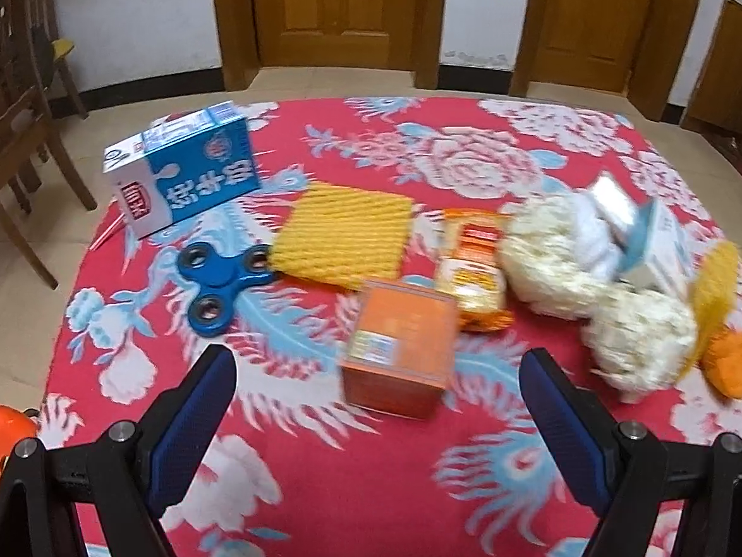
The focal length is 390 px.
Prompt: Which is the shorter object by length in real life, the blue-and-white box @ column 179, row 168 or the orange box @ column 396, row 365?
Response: the orange box

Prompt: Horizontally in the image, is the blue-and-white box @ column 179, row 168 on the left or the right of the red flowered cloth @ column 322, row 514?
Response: left

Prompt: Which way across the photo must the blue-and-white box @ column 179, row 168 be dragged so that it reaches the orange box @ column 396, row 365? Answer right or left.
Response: right

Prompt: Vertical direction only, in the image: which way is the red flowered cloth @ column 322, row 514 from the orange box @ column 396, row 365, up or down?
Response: down

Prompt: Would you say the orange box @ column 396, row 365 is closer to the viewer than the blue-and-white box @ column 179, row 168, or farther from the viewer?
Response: closer

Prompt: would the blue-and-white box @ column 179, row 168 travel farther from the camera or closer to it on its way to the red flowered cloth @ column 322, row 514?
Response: closer

